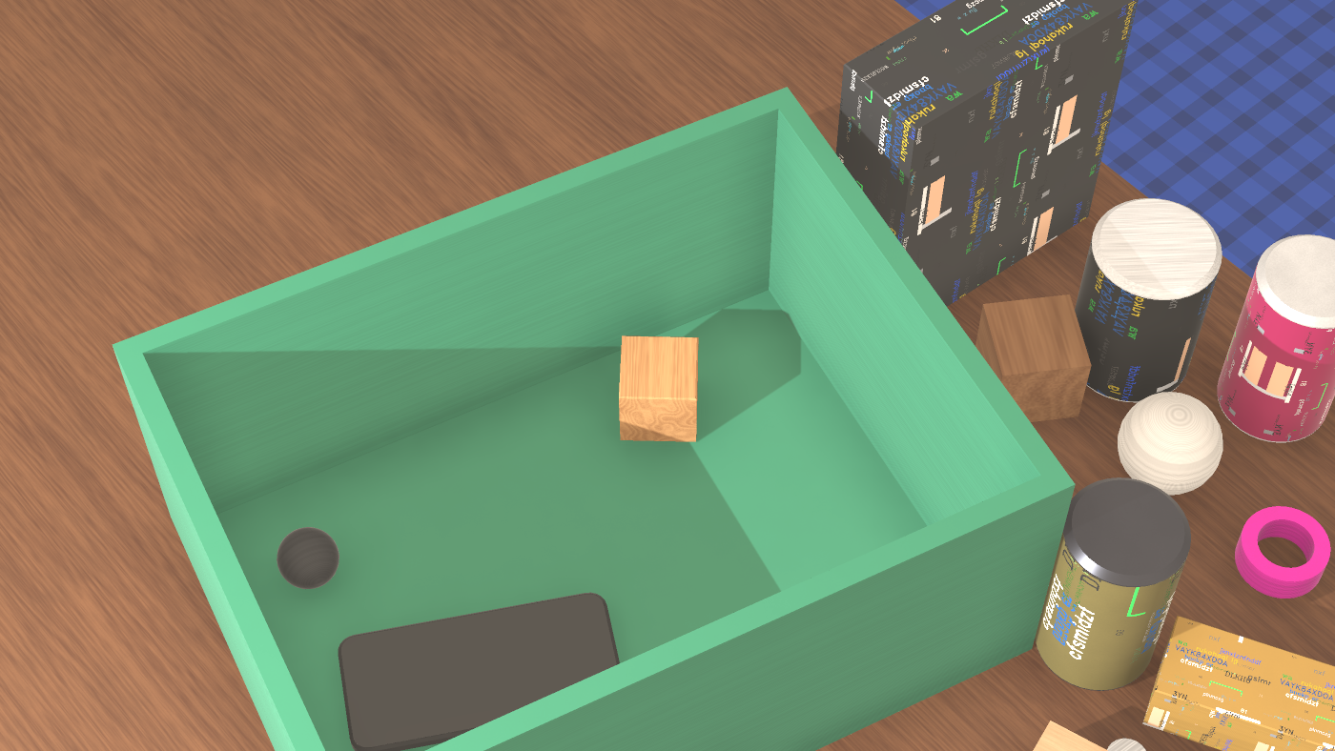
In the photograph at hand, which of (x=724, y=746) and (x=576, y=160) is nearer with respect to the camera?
(x=724, y=746)

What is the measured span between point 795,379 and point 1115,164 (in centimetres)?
129.9

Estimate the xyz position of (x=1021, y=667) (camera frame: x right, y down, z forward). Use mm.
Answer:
(197, 162, 1268)

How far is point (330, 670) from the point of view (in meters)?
1.26

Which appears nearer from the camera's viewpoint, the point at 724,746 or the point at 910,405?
the point at 724,746

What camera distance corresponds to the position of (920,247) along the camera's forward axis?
1.34 metres

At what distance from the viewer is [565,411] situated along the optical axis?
4.481 feet

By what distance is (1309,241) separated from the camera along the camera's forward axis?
128.7 cm

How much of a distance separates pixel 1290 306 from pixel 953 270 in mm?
212

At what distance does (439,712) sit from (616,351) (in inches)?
10.45

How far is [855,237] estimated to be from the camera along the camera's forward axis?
1249 mm

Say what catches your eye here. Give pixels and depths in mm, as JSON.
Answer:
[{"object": "ball", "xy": [1170, 442], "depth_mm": 1290}, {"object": "phone", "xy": [468, 669], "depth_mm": 1256}]

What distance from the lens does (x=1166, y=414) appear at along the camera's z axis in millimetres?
1296

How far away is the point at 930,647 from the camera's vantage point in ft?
3.96

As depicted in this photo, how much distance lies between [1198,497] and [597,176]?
15.76 inches

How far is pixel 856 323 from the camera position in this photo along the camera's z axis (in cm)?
129.8

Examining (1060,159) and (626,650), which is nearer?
(626,650)

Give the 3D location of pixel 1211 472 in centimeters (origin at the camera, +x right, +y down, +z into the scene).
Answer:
(31.1, 5.5, 130.5)
